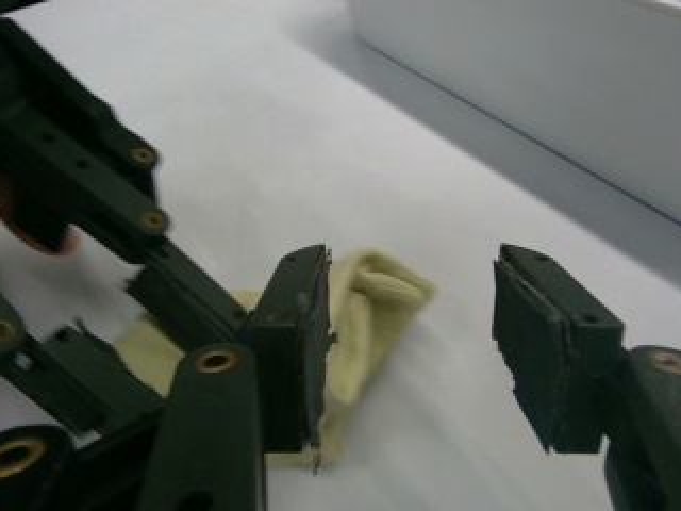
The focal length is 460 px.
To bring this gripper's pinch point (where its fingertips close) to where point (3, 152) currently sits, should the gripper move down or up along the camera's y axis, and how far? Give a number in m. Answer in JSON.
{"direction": "up", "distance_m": 0.035}

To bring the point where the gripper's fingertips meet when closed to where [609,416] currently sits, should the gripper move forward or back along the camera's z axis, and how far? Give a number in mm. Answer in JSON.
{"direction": "back", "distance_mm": 42}

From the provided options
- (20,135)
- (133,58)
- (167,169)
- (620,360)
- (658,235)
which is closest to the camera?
(620,360)

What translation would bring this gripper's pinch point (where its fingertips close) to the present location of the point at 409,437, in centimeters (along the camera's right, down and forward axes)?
(0.5, 4.9, 3.3)

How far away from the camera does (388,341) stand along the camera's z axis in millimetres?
152

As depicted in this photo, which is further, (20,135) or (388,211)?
(388,211)

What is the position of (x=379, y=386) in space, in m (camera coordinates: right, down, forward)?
(0.014, 0.044, 0.156)

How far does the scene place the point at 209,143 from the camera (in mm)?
246

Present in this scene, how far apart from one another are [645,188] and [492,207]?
0.195 feet

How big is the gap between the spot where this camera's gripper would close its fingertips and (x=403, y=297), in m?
0.033

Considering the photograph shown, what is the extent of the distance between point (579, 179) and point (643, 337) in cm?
7.7

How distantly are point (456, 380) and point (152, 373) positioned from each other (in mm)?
93

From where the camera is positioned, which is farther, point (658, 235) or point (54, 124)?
point (658, 235)

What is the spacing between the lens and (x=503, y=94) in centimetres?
20.9

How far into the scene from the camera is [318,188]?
0.217m

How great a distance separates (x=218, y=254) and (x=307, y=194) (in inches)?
1.90

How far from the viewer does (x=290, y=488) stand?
0.463 feet

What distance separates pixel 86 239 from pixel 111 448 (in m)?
0.177

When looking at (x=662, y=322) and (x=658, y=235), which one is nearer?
(x=662, y=322)

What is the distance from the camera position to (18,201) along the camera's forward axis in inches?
6.18

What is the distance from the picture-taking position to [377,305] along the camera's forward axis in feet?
0.486

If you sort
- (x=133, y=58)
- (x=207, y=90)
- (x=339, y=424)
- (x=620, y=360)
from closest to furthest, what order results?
(x=620, y=360)
(x=339, y=424)
(x=207, y=90)
(x=133, y=58)

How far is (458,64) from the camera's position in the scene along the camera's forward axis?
8.76 inches

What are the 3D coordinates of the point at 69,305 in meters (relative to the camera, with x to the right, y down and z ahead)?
(-0.110, 0.020, 0.195)

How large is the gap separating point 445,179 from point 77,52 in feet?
0.884

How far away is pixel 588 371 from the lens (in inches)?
2.78

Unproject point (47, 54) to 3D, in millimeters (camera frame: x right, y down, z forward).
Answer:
(-82, -57, 135)
